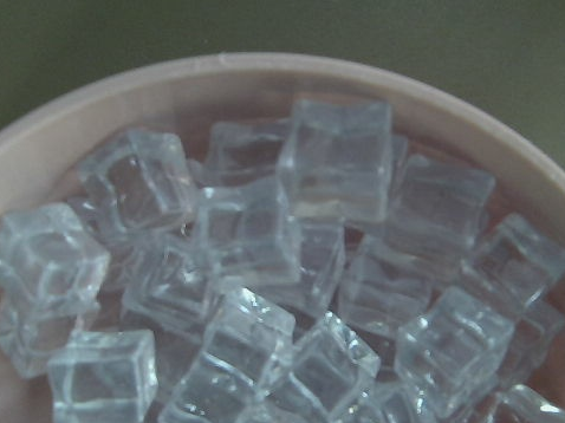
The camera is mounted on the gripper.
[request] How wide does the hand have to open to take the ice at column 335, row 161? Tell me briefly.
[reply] Best guess: 2.7 cm.
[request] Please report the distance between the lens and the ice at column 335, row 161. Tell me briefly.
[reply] Approximately 12.9 cm.
